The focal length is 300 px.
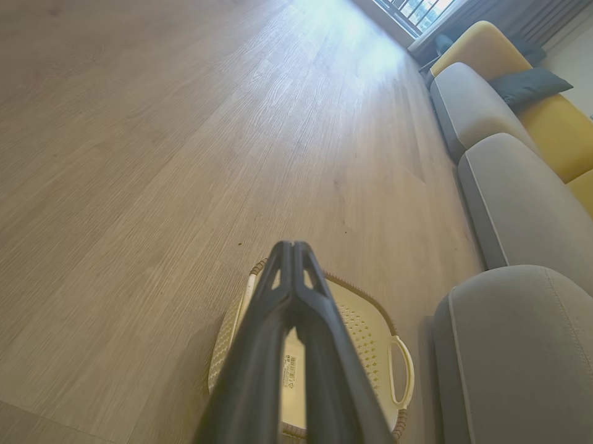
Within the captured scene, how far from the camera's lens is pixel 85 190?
54.6 cm

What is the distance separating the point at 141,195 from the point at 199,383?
1.197 feet

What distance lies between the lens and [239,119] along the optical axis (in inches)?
35.83

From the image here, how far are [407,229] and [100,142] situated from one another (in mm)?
975

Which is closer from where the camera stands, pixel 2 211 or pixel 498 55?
pixel 2 211

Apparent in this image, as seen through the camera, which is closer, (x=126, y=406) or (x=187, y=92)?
(x=126, y=406)

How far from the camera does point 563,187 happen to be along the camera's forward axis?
1.44m

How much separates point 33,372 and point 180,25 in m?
1.08

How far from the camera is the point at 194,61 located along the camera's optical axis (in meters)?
0.95

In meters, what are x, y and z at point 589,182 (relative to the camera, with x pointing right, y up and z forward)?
(1.683, 0.224, 1.654)

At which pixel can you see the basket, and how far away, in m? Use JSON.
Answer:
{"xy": [367, 327], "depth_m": 0.578}

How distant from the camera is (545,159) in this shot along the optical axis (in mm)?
1930

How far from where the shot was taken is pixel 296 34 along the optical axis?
160.9 centimetres

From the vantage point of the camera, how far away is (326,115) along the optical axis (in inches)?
49.62

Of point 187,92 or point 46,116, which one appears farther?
point 187,92

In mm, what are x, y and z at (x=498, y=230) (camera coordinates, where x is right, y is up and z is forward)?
(867, -36, 1278)

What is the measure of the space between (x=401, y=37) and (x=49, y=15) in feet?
11.53

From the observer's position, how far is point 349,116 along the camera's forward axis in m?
1.39
